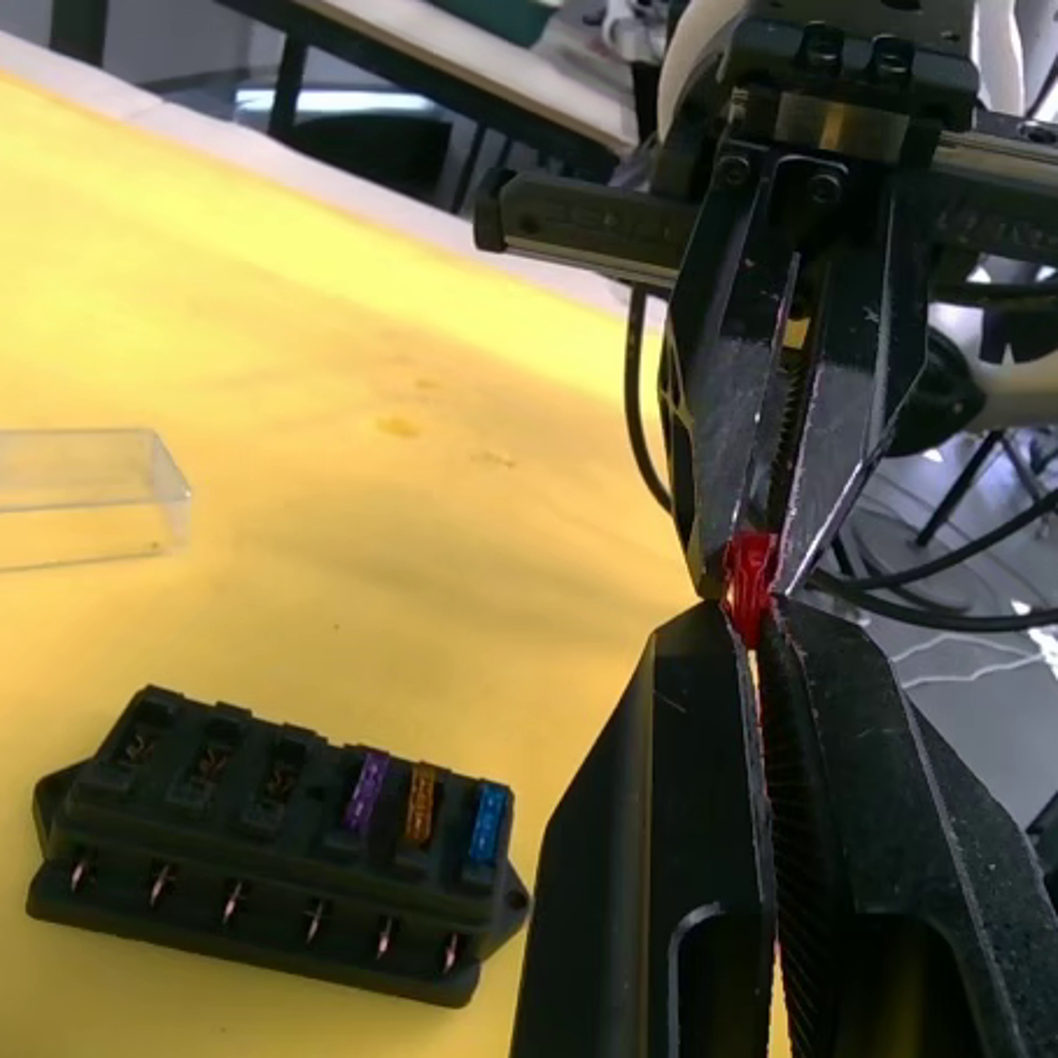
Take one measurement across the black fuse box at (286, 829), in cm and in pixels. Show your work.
Physical size ≈ 4.8 cm
Edge pixels: (258, 963), (307, 730)
Size in pixels = √((307 − 258)² + (963 − 730)²) = 238 px
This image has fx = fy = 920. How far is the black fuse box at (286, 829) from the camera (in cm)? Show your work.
Distance = focal length × physical size ÷ size in pixels = 920 × 4.8 ÷ 238 = 18.6 cm
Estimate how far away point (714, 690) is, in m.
0.073
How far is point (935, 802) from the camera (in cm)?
6.4
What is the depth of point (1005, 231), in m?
0.139
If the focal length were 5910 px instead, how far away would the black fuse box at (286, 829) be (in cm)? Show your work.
Distance = focal length × physical size ÷ size in pixels = 5910 × 4.8 ÷ 238 = 119.2 cm
